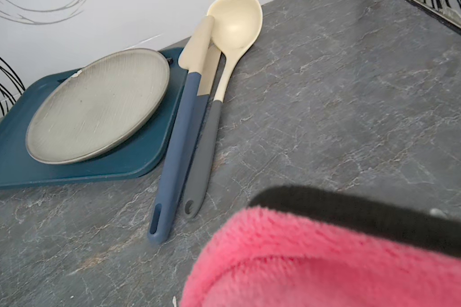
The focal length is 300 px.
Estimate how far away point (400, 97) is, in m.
0.286
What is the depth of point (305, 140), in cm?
28.7
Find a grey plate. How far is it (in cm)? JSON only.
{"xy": [107, 99], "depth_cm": 41.5}
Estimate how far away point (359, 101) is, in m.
0.298
